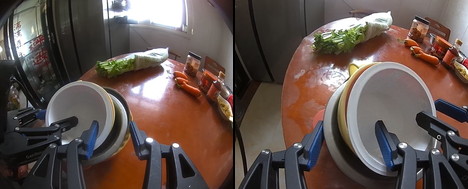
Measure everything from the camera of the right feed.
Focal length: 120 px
Question: How do the grey bowl at pixel (x=333, y=142) and the spot at (x=320, y=72) compare, which is closer to the camera?
Answer: grey bowl at pixel (x=333, y=142)

Question: How much more distant than the spot at (x=290, y=151) is the spot at (x=440, y=110)? Measure in centimeters.
Answer: 5.9

Question: what is distance of the spot at (x=285, y=156) to the camera
Measure in centimeters.
Answer: 6.1

Question: From where this photo was taken, how far away is the spot at (x=386, y=66)? Measure in centimeters.
Answer: 10.4

